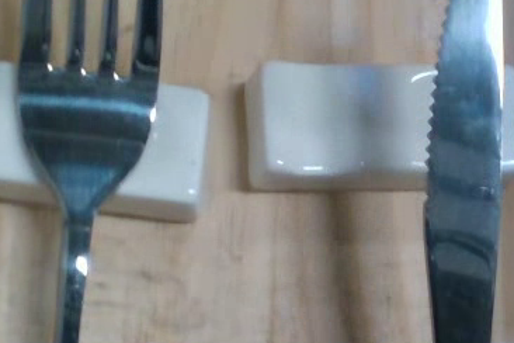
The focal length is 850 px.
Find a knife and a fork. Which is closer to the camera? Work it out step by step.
Knife: at (466, 108), depth ≈ 16.7 cm
Fork: at (86, 123), depth ≈ 20.5 cm
Comparison: 16.7 < 20.5
Answer: knife
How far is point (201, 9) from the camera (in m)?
0.241
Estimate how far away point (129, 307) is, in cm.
21.9
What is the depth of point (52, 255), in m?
0.217
